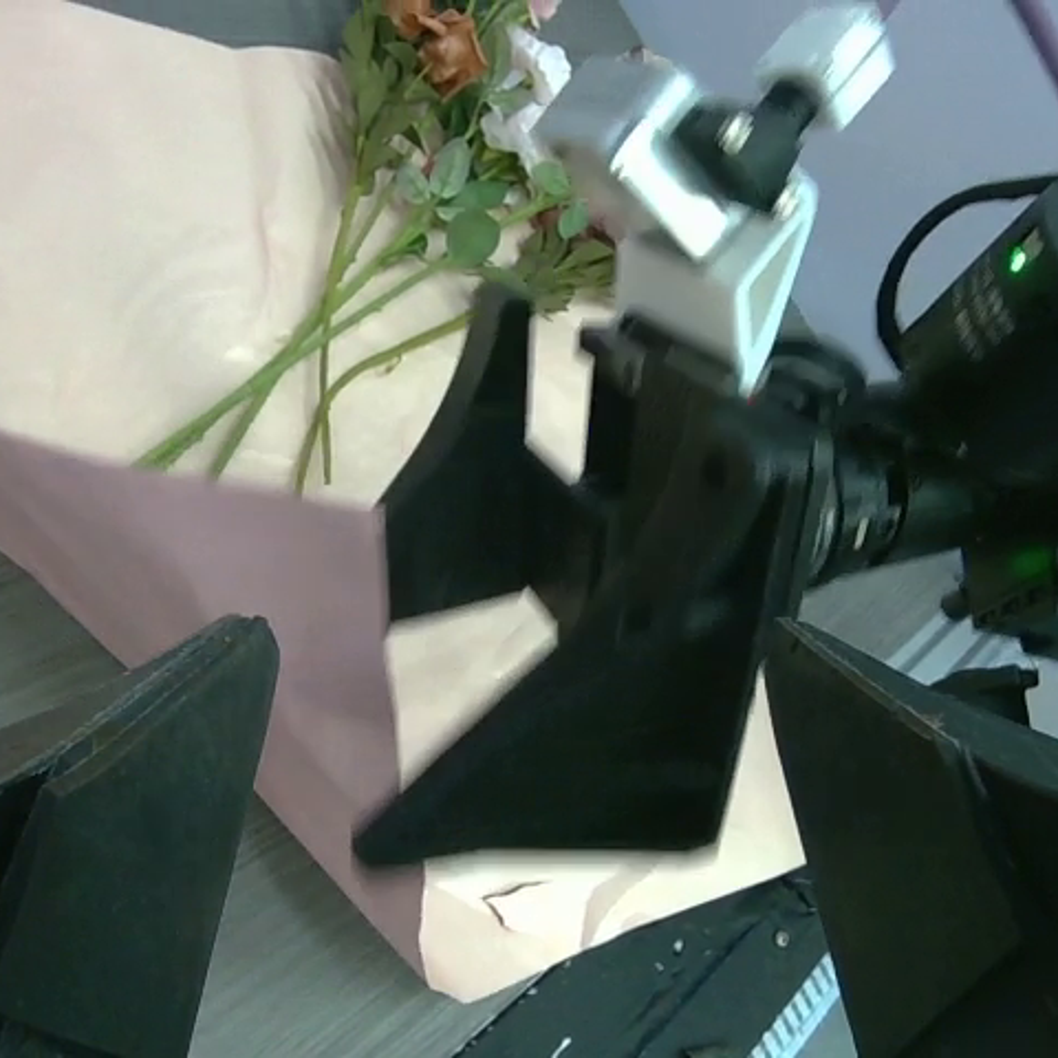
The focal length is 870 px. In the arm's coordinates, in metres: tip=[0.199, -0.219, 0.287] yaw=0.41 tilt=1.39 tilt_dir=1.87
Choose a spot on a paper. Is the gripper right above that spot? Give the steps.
Paper: pixel (87, 199)
Spot straight below the gripper: (178, 838)
Error right in the image ~ -0.100 m
Error up in the image ~ 0.299 m
Image right, in the arm's axes = (cos(yaw), sin(yaw)) = (cos(0.41), sin(0.41)) = (0.917, 0.399)
Image up, in the arm's axes = (-sin(yaw), cos(yaw)) = (-0.399, 0.917)
Move = error right * image right + error up * image up = -0.100 * (0.917, 0.399) + 0.299 * (-0.399, 0.917) = (-0.211, 0.234) m
New position = tip + move = (0.199, -0.219) + (-0.211, 0.234) = (-0.012, 0.015) m
Length of the move = sqrt((-0.211)**2 + 0.234**2) = 0.315 m
Lined up (within 0.02 m)? 0.315 >= 0.02, so no
